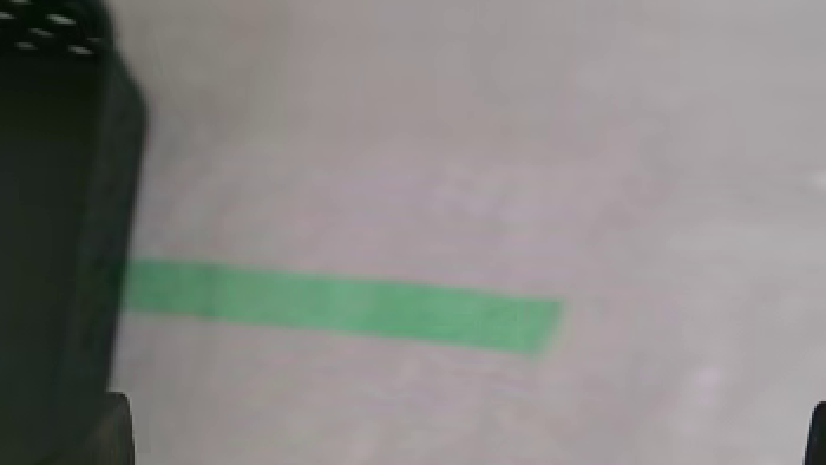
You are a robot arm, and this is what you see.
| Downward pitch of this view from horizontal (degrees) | 77 |
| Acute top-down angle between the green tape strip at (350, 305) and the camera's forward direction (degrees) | 84 |
